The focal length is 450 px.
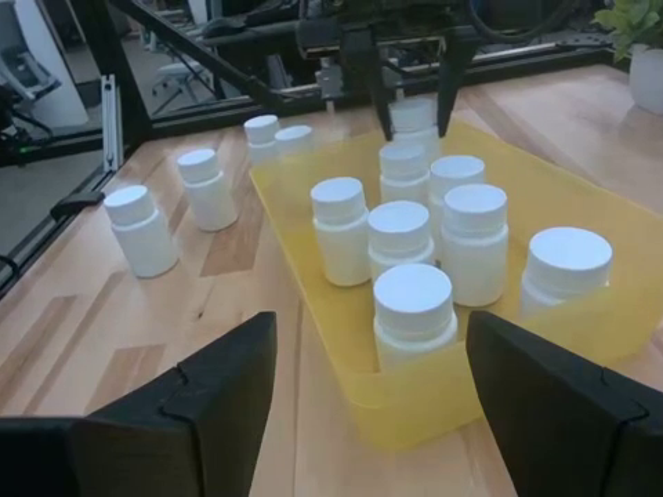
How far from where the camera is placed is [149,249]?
1.218ft

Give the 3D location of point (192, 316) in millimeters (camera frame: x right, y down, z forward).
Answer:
(-103, 51, 331)

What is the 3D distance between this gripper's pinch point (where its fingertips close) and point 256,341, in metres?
0.034

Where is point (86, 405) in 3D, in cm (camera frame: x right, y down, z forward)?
(-15.3, 9.8, 27.6)

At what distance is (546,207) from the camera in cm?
30.7

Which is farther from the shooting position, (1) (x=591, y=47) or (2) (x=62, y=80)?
(2) (x=62, y=80)

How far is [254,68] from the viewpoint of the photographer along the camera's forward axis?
1244 mm

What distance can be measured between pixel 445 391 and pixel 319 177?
232mm

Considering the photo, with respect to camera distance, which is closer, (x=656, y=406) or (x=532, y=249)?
(x=656, y=406)

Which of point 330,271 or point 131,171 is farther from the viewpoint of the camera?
point 131,171

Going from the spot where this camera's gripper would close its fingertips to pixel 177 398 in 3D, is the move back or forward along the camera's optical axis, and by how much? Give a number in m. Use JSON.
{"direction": "back", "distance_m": 0.046}

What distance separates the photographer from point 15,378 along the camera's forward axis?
30.5 centimetres

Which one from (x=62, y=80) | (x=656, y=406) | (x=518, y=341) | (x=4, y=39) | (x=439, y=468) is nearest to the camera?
(x=656, y=406)

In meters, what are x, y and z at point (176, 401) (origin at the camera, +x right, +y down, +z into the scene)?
(-0.022, 0.021, 0.062)

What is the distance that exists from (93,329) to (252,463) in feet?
0.994

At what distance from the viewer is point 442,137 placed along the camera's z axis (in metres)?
0.377

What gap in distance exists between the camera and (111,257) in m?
0.425

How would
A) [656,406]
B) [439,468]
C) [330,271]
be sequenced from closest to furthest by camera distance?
1. [656,406]
2. [439,468]
3. [330,271]

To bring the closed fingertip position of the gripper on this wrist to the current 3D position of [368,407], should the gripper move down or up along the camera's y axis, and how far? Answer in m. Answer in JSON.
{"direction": "down", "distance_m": 0.048}

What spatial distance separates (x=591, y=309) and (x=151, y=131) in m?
0.707

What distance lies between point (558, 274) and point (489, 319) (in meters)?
0.127

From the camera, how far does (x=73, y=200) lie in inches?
21.40

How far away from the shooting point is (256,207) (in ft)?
1.514

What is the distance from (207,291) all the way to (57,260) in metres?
0.196

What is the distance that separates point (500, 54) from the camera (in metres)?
0.734

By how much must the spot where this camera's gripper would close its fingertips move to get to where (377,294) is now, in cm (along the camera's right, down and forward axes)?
(1.1, 0.2, 9.8)

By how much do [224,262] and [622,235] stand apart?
28.9 centimetres
